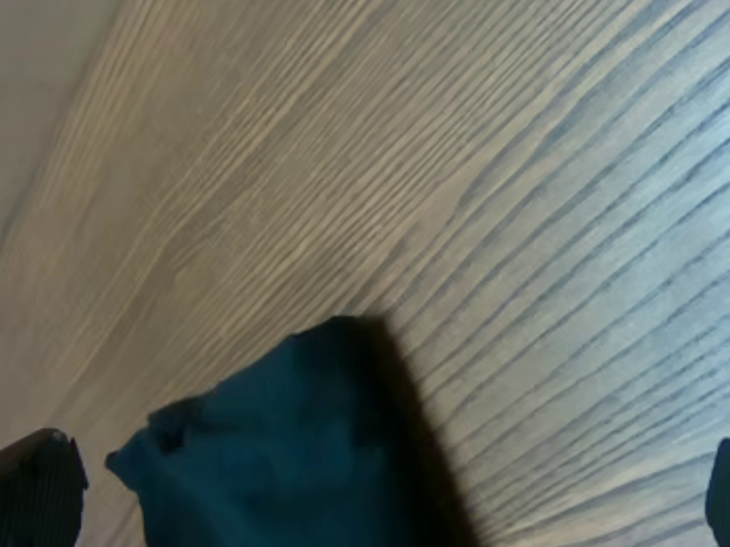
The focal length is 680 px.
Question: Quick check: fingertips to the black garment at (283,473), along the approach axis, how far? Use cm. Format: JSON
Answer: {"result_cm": 13.8}

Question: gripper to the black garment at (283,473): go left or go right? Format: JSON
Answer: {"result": "left"}

